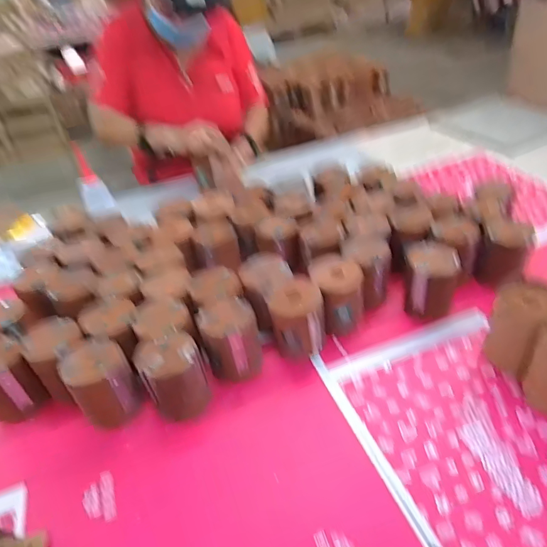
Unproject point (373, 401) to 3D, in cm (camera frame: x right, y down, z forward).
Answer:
(14.0, 17.9, 58.8)

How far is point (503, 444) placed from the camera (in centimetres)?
50.9

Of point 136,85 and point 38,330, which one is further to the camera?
point 136,85

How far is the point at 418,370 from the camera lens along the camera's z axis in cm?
62.0

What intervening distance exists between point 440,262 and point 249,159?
0.755 meters

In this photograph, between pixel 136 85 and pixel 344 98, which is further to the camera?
pixel 344 98

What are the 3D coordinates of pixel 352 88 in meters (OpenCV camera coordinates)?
(0.308, -0.688, 1.736)

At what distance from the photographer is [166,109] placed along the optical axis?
1.184m

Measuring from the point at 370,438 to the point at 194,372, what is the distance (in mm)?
243

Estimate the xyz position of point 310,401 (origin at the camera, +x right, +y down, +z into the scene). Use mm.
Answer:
(60, 203, 670)

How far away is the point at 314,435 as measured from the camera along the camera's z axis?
26.06 inches

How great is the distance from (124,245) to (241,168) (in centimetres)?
46.6

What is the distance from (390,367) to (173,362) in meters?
0.310

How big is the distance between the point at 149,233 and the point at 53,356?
0.292 meters

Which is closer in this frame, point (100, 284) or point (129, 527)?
point (129, 527)

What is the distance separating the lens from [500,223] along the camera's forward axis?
0.711m

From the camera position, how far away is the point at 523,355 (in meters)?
0.567

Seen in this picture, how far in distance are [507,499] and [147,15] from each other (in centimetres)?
119.0

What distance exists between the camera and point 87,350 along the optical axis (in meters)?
0.596

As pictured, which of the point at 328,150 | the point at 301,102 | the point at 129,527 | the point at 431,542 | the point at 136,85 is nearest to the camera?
the point at 431,542

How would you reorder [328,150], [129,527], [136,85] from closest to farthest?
[129,527] < [136,85] < [328,150]

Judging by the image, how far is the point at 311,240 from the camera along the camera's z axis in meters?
0.772

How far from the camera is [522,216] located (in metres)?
0.902
